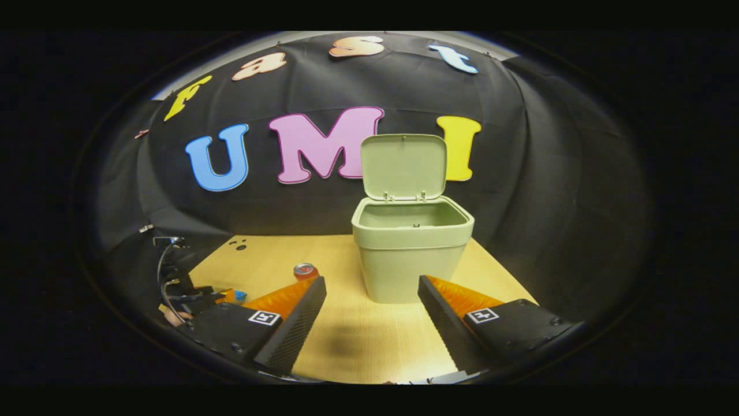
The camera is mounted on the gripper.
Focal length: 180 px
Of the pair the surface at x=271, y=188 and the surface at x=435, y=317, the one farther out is the surface at x=271, y=188.
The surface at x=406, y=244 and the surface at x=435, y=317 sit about 16.5 cm from each other.
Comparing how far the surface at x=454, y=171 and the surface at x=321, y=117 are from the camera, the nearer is the surface at x=321, y=117.
